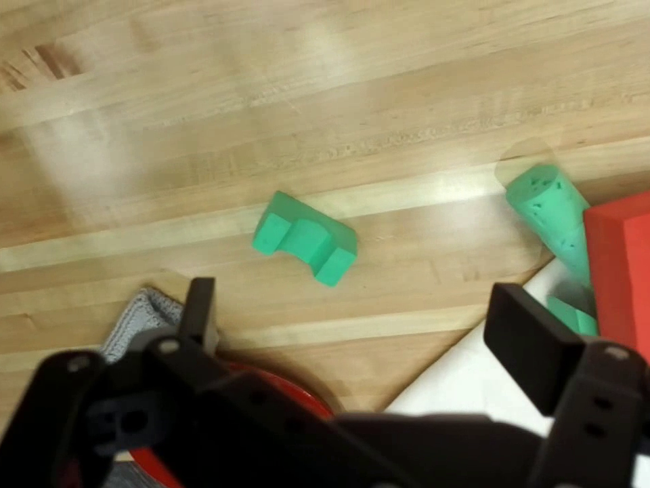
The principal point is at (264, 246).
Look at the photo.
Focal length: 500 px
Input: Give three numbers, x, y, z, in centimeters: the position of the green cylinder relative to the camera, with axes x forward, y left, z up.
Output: 33.2, -18.7, 3.1
